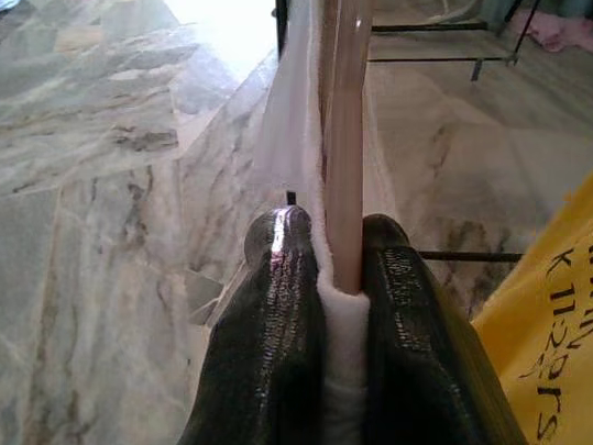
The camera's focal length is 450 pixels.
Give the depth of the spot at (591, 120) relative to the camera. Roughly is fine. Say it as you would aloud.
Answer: One hundred nine centimetres
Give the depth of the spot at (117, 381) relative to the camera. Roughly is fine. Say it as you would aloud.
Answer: Eighty-three centimetres
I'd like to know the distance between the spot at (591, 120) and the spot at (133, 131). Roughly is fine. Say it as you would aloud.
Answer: One hundred seventeen centimetres
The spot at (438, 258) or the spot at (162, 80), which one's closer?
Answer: The spot at (438, 258)
